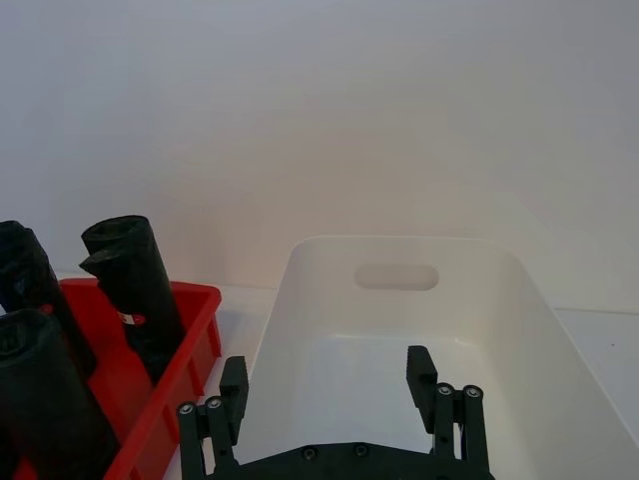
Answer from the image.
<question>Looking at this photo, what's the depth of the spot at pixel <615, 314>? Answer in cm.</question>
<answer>42.7</answer>
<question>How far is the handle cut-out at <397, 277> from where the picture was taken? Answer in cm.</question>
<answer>37.1</answer>
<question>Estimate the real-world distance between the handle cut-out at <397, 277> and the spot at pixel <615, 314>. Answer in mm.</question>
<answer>261</answer>
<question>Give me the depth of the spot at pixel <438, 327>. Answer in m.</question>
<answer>0.385</answer>
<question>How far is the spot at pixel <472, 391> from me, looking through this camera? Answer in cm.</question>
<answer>14.0</answer>
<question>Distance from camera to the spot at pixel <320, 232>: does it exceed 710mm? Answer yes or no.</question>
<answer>no</answer>
